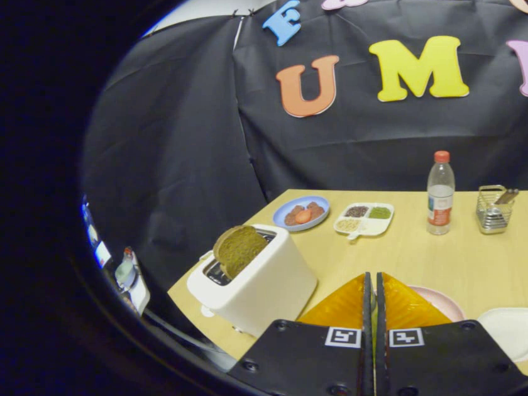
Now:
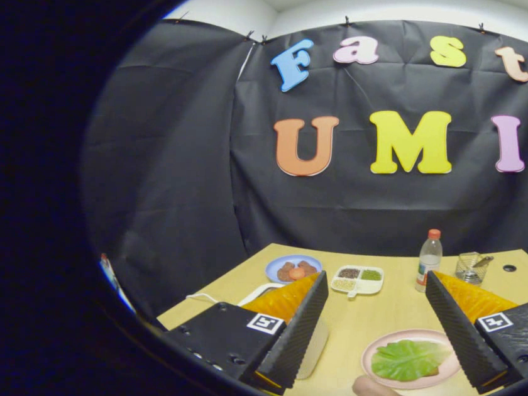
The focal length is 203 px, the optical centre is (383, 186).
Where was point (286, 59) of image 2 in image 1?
[276, 20]
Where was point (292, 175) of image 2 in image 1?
[300, 117]
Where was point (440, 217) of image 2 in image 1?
[463, 144]
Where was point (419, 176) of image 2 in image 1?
[433, 101]
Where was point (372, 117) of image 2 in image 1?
[372, 48]
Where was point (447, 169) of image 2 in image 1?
[464, 92]
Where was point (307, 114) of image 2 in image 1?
[306, 58]
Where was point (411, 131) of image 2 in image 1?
[416, 56]
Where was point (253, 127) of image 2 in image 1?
[256, 83]
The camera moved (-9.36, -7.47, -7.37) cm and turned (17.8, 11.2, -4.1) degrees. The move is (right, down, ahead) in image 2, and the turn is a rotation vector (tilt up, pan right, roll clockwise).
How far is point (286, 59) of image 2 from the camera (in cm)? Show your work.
Same point in image 1: (276, 20)
Lens distortion: too large to triangulate
Estimated depth ≈ 82.2 cm
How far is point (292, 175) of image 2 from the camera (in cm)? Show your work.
Same point in image 1: (300, 117)
Lens distortion: too large to triangulate
Estimated depth ≈ 88.6 cm
